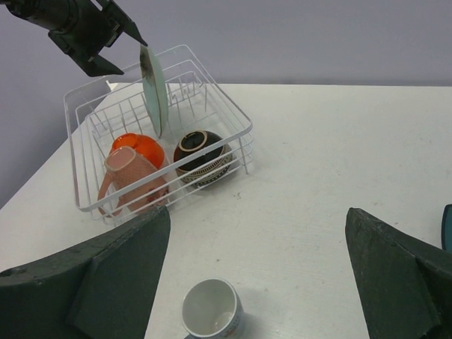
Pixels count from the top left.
How much approach distance remains between the fingertips and the pink mug?
=> about 0.256 m
To get my fingers lined up with the pink mug, which way and how far do I move sideways?
=> 0.211 m to the left
